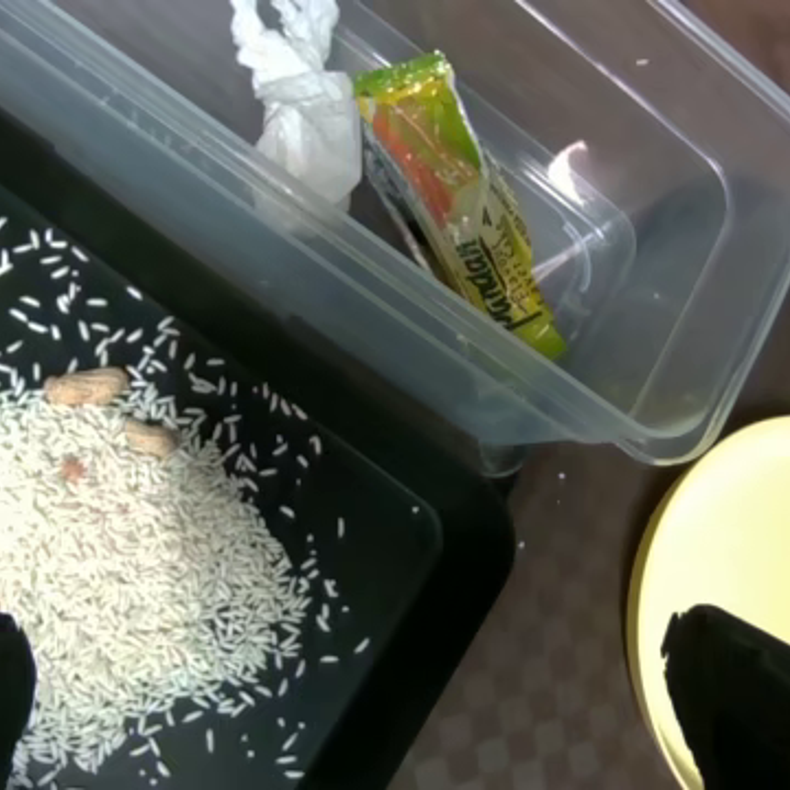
Must the jaws be moved left so they line up with the white tissue at (x=310, y=139)? True or false?
true

Does the yellow-green snack wrapper at (x=442, y=187) appear on the right-hand side relative to the gripper? True or false?
true

Compute the up-down displacement of the white tissue at (x=310, y=139) from the gripper's pointing axis in the gripper's frame. (in mm)
up by 43 mm

